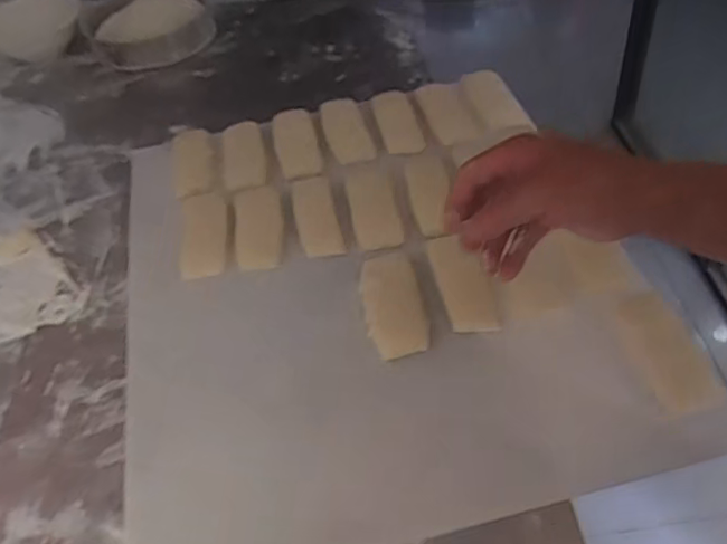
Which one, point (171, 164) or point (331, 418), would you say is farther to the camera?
point (171, 164)

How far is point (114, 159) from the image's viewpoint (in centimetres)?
88.7

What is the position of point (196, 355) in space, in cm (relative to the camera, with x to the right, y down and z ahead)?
(-15.4, 7.8, 62.3)

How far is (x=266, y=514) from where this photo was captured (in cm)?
51.5

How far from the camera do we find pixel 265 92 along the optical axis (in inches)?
39.56

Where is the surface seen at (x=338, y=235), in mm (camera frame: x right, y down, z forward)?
(-26, -38, 700)

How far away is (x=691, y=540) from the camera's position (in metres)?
0.481

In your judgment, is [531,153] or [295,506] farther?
[295,506]

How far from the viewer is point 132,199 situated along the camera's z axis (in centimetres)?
80.7

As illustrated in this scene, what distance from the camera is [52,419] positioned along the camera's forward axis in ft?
2.011

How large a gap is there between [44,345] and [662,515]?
1.902 feet

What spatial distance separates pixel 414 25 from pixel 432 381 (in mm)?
936

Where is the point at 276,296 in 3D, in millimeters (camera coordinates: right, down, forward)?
(-87, 25, 678)

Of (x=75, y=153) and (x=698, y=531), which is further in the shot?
(x=75, y=153)

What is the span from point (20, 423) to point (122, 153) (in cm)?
40.2

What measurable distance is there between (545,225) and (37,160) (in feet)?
2.320

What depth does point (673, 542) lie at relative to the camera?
483mm

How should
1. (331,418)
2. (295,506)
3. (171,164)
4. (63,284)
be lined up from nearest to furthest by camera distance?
(295,506)
(331,418)
(63,284)
(171,164)

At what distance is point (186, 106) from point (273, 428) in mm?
608

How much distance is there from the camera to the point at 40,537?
528 millimetres

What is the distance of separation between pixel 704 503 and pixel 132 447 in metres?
0.460

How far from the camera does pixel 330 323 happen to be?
64.2 centimetres

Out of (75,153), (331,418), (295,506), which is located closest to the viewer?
(295,506)
